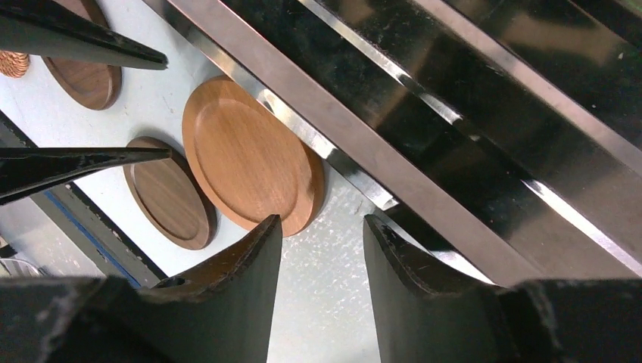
(1) Distance of point (229, 175) from camera < 0.38 meters? Reply YES or NO.
Solution: YES
(2) camera to point (440, 214) longer than camera to point (194, 249)? Reply YES or NO.
Solution: NO
(3) How far off is point (382, 208) from whoever took this picture?
Solution: 0.130 meters
(4) In three-dimensional space, how far apart are point (360, 283) and point (440, 214)?
Solution: 0.071 meters
(5) Work out how far point (335, 82) is from the camera's viewpoint.
Solution: 0.127 meters
(6) Relative to the camera, is point (110, 209) nearer than point (360, 283)? Reply YES or NO.
Solution: NO
